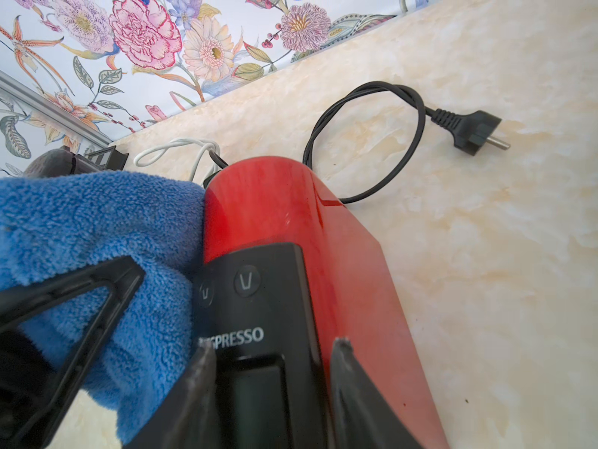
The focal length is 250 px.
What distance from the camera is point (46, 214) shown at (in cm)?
8.3

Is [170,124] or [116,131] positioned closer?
[170,124]

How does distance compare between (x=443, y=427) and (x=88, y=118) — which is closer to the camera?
(x=443, y=427)

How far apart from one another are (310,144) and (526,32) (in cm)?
26.3

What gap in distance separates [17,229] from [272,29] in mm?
486

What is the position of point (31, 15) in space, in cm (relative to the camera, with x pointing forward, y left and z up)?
(42.1, 52.5, 38.2)

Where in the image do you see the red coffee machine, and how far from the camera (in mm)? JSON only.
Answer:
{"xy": [271, 202], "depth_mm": 128}

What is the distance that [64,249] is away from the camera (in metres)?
0.086

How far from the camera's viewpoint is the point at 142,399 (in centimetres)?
10.6

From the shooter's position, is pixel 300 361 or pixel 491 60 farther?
pixel 491 60

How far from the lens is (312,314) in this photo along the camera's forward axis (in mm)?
104

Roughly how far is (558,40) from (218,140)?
47.4 centimetres

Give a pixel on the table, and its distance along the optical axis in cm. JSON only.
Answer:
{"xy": [504, 272], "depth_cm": 24.3}

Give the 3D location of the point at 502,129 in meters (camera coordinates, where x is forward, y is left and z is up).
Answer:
(0.280, -0.207, 0.092)

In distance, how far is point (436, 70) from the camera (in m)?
0.333

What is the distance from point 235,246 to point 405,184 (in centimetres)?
24.3

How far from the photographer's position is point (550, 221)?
24.2 centimetres

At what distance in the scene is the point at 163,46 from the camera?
467 millimetres

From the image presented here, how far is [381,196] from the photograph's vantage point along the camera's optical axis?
1.015 ft
